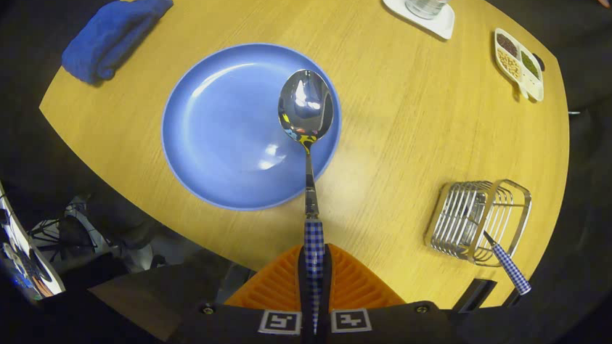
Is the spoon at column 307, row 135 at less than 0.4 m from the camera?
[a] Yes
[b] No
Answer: [a]
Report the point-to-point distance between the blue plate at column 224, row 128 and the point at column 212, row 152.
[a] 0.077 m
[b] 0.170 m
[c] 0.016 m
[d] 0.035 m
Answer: [d]
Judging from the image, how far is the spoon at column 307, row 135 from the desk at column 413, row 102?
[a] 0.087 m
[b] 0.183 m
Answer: [b]
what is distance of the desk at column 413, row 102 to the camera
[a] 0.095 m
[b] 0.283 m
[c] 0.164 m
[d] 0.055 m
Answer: [b]
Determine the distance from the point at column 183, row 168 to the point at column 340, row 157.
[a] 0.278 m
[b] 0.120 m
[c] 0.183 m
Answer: [c]
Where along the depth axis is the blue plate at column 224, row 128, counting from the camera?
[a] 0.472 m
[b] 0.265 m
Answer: [b]
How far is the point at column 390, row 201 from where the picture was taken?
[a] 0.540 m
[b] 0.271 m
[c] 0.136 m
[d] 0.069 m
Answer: [b]
